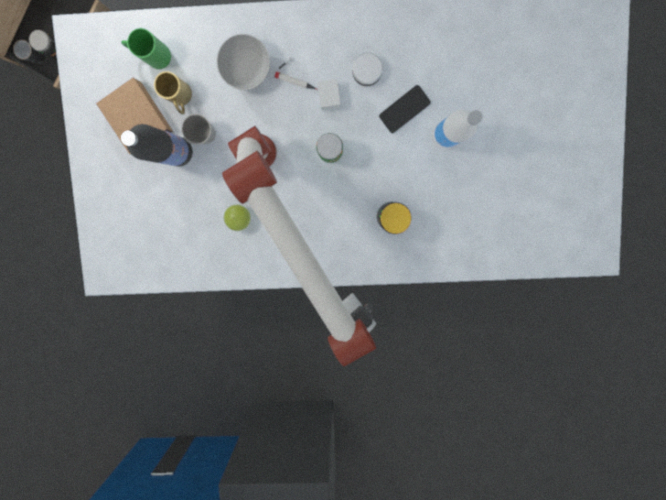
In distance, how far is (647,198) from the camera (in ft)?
7.231

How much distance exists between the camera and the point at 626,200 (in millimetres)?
2207

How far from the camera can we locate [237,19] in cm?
126.8

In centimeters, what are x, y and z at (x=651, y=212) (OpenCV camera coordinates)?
(156.8, -18.2, 221.2)

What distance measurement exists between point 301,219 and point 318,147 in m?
0.238

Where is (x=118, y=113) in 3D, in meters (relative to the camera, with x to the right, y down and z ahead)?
(-0.607, -0.387, 1.254)

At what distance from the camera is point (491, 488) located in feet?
7.894

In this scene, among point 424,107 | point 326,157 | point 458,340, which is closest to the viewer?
point 326,157

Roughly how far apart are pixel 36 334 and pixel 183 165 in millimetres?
1705

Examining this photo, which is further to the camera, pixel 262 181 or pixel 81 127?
pixel 81 127

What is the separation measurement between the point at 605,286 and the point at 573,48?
1.431 metres

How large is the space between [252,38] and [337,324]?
0.817 m

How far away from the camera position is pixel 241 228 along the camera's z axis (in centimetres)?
128.3

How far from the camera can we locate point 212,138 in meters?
1.280

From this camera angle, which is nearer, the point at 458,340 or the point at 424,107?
the point at 424,107

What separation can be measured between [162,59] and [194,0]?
1.659 ft

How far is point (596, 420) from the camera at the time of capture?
7.700 ft

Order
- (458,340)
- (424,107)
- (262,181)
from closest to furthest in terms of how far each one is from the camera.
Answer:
(262,181) < (424,107) < (458,340)

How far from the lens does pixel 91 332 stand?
7.705ft

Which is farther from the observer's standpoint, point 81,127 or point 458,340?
point 458,340

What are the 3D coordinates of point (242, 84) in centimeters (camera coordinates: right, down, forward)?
(-25.8, -47.3, 127.4)

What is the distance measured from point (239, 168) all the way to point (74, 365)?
207.7 cm

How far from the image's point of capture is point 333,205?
132.5 cm
